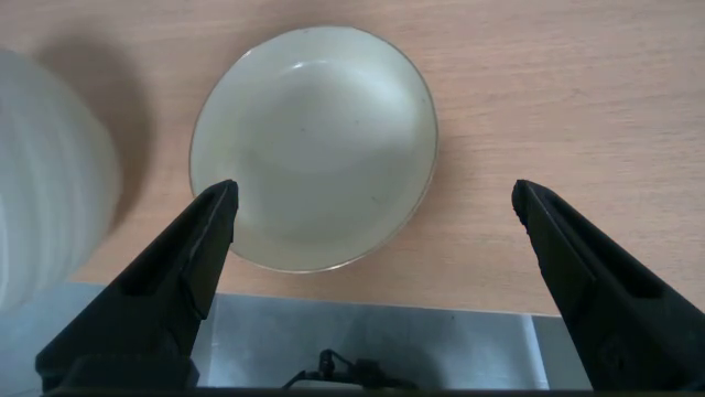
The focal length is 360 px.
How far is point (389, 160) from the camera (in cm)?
23.0
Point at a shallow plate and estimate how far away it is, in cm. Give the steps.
Pixel: (316, 131)
Endpoints: (249, 51), (382, 243)
Size in the image = √((382 − 249)² + (243 − 51)²) = 234 px
Actual size ≈ 15.2 cm
Depth = focal length × actual size / size in the image = 360 × 15.2 / 234 = 23.4 cm
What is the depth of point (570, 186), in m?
0.202
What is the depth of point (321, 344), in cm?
98.6
